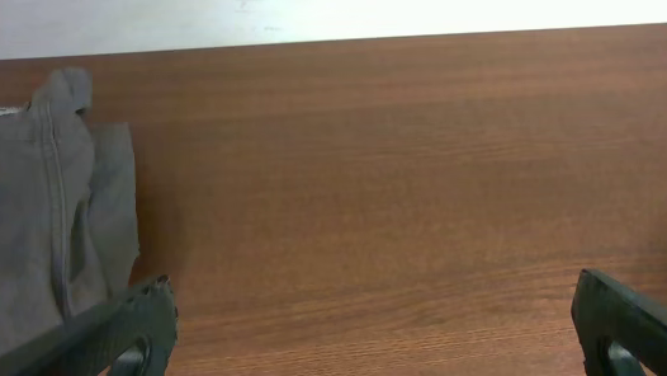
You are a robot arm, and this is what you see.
> In which direction and by how much should the end effector translate sideways to align with the grey fabric seen at x=53, y=219 in centimetres?
Just about 25.6 cm left.
